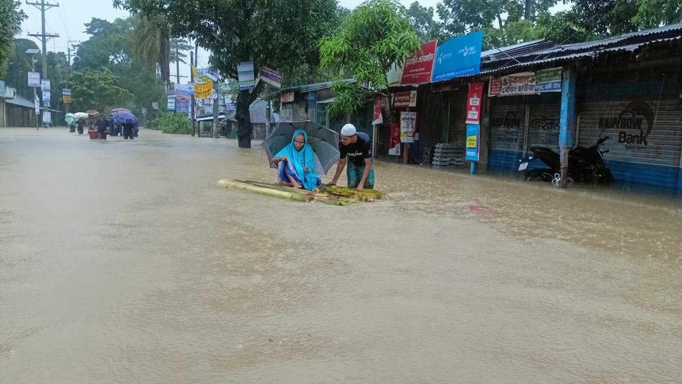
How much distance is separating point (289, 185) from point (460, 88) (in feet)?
27.0

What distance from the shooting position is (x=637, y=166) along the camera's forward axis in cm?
1157

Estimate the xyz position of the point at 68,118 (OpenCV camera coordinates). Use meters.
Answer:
(-21.75, -5.89, 43.73)

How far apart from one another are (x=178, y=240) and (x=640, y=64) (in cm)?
944

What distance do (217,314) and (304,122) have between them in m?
5.65

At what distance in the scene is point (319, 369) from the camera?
9.10ft

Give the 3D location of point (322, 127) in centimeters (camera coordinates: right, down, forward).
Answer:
(-30, -104, 880)

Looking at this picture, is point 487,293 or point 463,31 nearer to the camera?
point 487,293

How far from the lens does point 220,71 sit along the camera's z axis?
961 inches

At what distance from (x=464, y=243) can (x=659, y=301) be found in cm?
205

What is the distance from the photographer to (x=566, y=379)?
2.74m

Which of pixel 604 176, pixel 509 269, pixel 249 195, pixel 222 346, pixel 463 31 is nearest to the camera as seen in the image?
pixel 222 346

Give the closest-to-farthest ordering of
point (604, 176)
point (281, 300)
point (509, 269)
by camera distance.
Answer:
point (281, 300), point (509, 269), point (604, 176)

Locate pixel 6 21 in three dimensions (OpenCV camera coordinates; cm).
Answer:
(-1113, -568, 1818)

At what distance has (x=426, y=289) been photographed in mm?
4122

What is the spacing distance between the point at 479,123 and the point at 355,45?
495 centimetres

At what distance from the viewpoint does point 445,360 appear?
291 centimetres

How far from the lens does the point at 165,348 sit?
2965mm

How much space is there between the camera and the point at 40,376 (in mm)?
2613

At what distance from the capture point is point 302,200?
8.20 m

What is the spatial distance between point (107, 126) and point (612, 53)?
2741cm

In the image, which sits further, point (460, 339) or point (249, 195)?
point (249, 195)

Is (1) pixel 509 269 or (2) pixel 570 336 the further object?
(1) pixel 509 269
